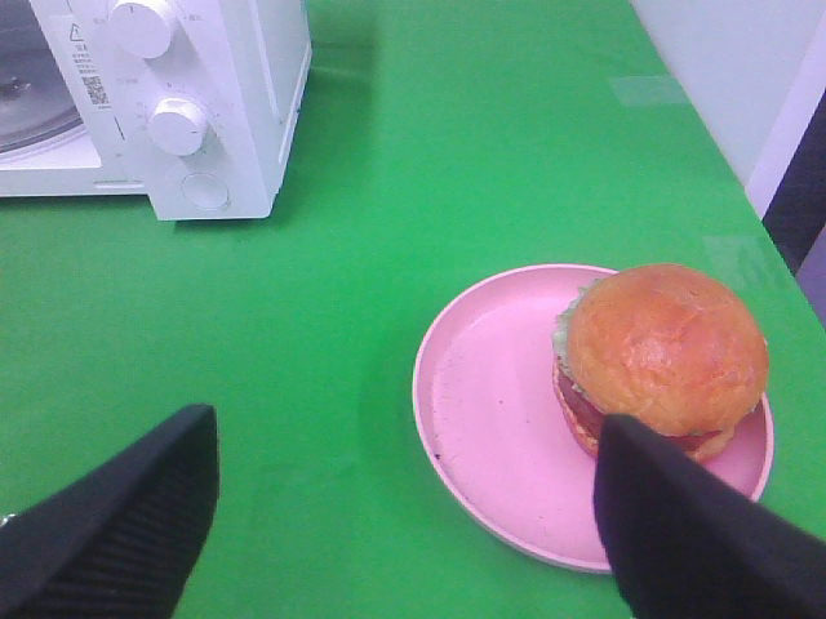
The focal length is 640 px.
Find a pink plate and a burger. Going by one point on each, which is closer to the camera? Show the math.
Pink plate: at (497, 427), depth ≈ 39.0 cm
Burger: at (665, 352), depth ≈ 30.8 cm
Comparison: 30.8 < 39.0
Closer: burger
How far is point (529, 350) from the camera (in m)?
0.427
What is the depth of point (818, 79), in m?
0.473
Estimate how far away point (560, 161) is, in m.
0.572
